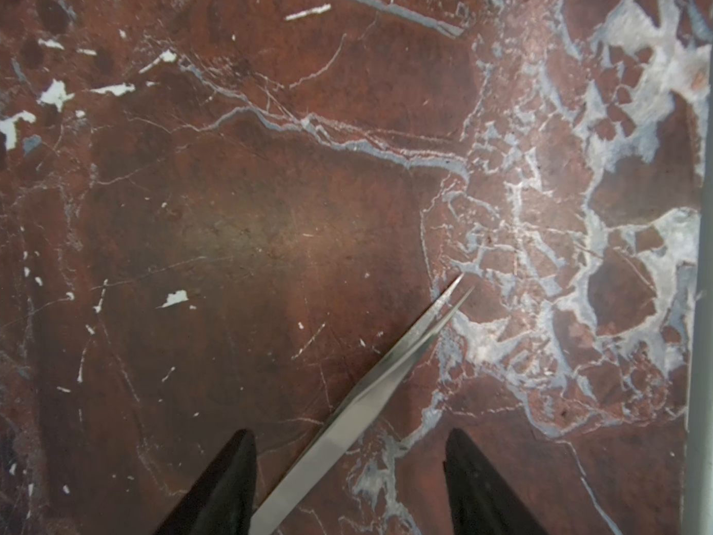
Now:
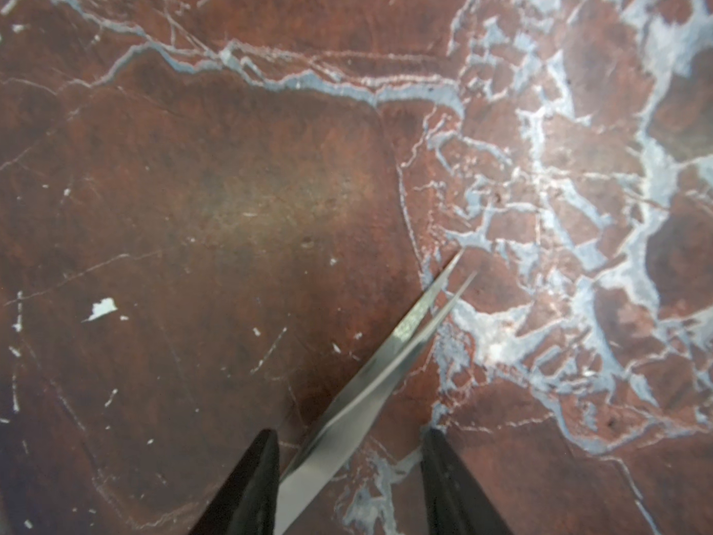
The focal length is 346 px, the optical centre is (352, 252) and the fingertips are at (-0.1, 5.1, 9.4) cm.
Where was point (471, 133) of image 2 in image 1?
[473, 194]
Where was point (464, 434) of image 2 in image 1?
[455, 417]
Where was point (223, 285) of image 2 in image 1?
[279, 287]
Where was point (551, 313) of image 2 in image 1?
[522, 325]
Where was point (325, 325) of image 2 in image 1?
[355, 324]
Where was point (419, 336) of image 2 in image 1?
[427, 336]
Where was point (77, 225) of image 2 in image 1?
[167, 230]
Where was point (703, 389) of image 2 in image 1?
[627, 389]
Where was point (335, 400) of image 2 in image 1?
[358, 384]
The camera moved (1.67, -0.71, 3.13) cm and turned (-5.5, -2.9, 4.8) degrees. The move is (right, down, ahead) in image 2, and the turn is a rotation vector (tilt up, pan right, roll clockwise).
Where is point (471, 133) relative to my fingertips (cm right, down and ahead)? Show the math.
Same point in image 1: (473, 194)
Lens distortion: small
With the camera's turn undone = (473, 194) rotated by (5.5, 2.9, -4.8) degrees = (489, 147)
Shift in x = 489 - 471 = 18 px
Pixels from centre = 489 - 352 = 137 px
Depth = (focal length * move right - pixels from centre * move ahead) / shift = (346 * 1.67 - 137 * 3.13) / 18 = (577.82 - 428.81) / 18 = 149.01 / 18 = 8.3 cm
Right of the camera ≈ 2.9 cm
Down from the camera ≈ -2.7 cm
Offset = (right, down, depth) - fingertips = (2.9, -2.7, 8.3) - (-0.1, 5.1, 9.4) = (3.0, -7.8, -1.1) cm
Between the fingers? no
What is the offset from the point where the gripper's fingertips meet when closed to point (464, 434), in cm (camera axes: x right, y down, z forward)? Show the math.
Same point in image 1: (455, 417)
Lens distortion: small
With the camera's turn undone = (455, 417) rotated by (5.5, 2.9, -4.8) degrees = (482, 371)
Shift in y = 371 - 434 = -63 px
Pixels from centre = 371 - 252 = 119 px
Depth = (focal length * move down - pixels from centre * move ahead) / shift = (346 * (-0.71) - 119 * 3.13) / (-63) = (-245.66 - 372.47) / (-63) = -618.13 / (-63) = 9.8 cm
Right of the camera ≈ 3.2 cm
Down from the camera ≈ 4.8 cm
Offset = (right, down, depth) - fingertips = (3.2, 4.8, 9.8) - (-0.1, 5.1, 9.4) = (3.3, -0.3, 0.4) cm
Between the fingers? maybe
